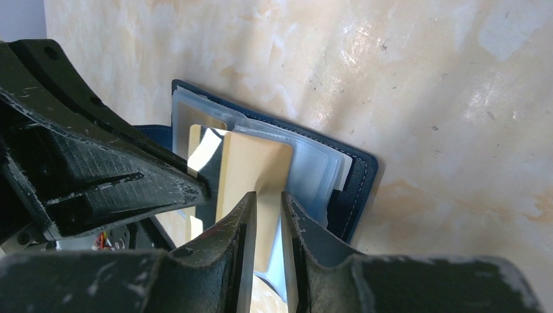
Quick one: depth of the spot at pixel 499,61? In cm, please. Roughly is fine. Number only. 9
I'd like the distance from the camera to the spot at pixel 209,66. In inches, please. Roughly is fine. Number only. 7
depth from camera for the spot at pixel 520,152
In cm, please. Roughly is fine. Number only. 9
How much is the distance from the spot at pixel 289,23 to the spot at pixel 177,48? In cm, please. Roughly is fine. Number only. 10
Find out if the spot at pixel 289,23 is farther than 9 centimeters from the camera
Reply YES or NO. YES
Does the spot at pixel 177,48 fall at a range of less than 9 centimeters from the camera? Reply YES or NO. NO
